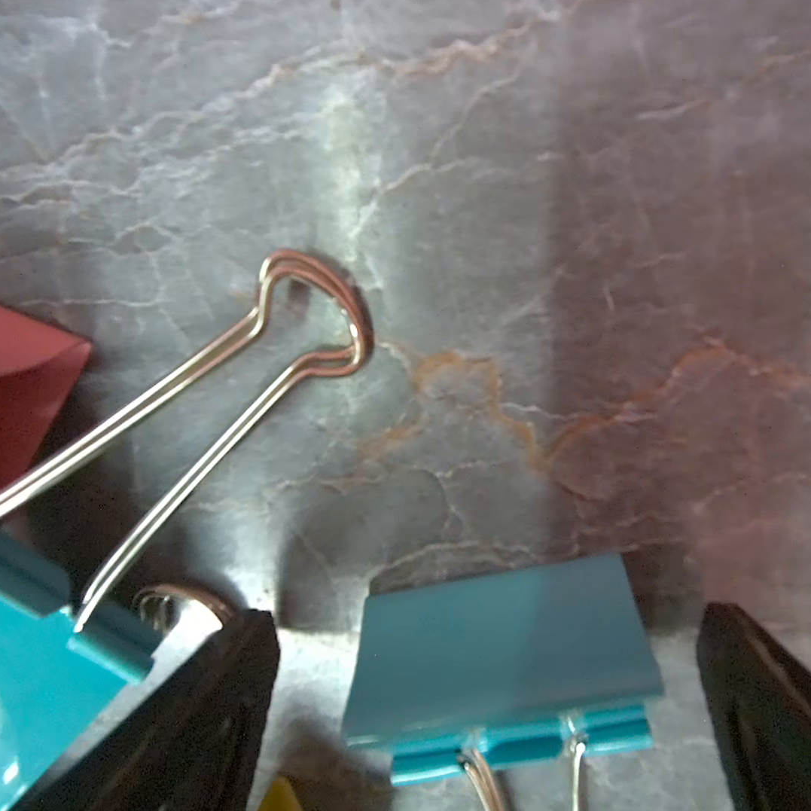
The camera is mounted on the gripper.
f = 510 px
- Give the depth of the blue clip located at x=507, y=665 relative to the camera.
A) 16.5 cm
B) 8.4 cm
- B) 8.4 cm
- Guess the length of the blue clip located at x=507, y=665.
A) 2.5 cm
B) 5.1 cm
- B) 5.1 cm
